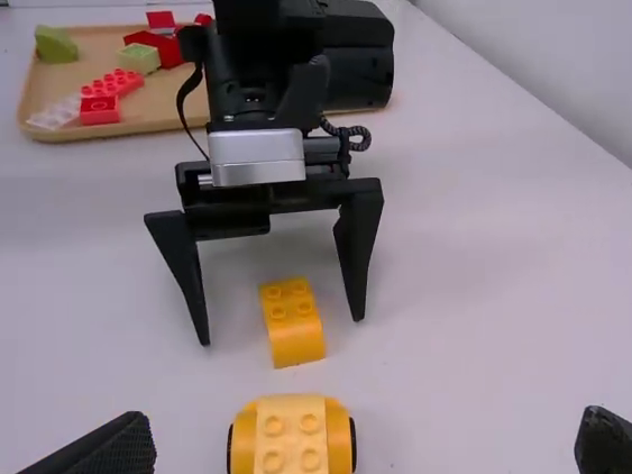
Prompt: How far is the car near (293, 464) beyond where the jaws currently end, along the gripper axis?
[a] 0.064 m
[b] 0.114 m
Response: [a]

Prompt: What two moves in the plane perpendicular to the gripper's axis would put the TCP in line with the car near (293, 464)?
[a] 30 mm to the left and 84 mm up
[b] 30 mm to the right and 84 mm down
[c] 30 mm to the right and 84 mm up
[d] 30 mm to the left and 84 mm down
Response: [d]

